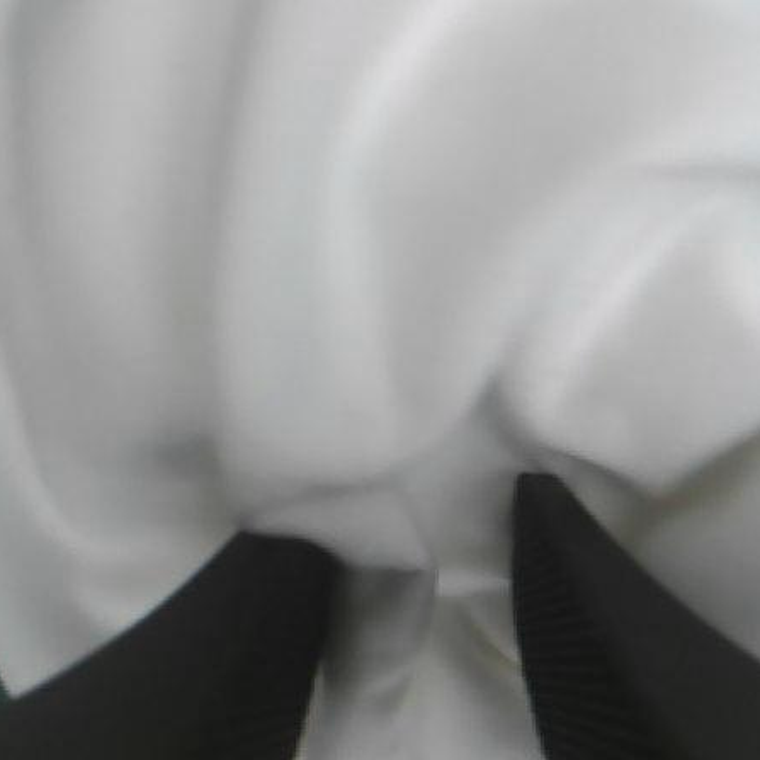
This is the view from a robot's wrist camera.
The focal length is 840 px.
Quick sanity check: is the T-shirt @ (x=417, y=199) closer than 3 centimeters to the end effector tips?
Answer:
no
